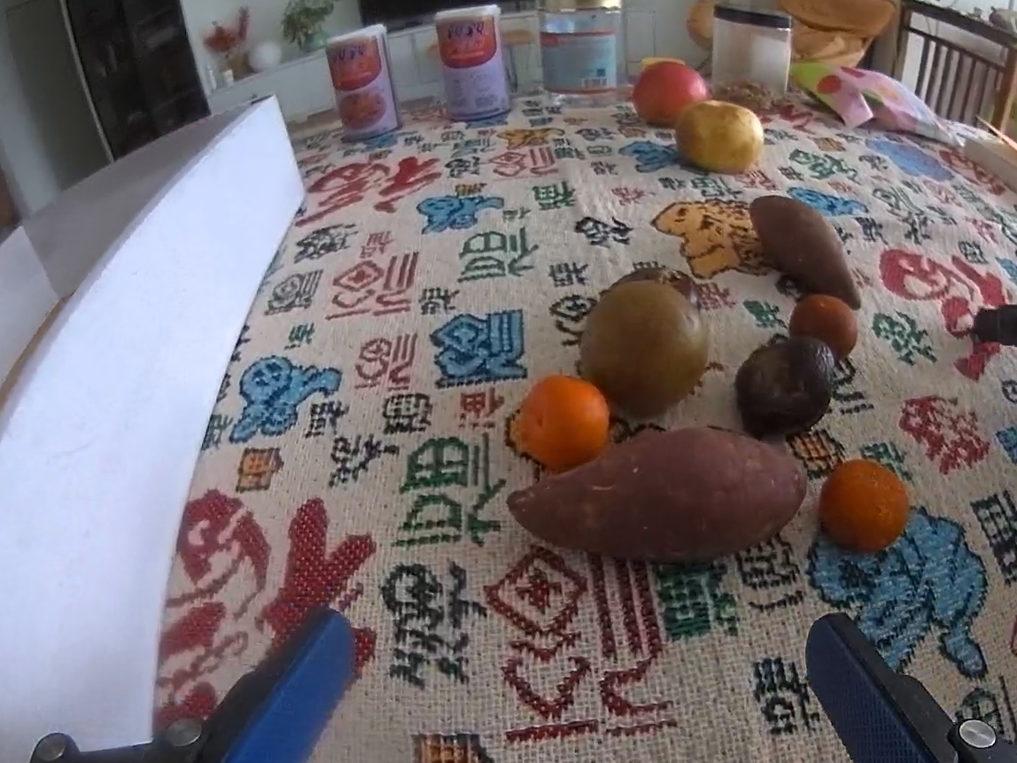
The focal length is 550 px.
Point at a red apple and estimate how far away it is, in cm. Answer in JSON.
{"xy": [670, 91], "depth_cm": 39.1}
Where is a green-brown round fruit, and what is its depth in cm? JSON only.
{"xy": [643, 341], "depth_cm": 18.8}
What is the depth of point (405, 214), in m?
0.340
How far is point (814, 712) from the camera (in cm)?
14.1
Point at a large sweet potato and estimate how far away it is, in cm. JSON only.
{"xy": [660, 494], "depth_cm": 15.5}
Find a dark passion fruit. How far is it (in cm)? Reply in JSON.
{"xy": [785, 385], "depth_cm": 19.0}
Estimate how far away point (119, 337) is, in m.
0.156
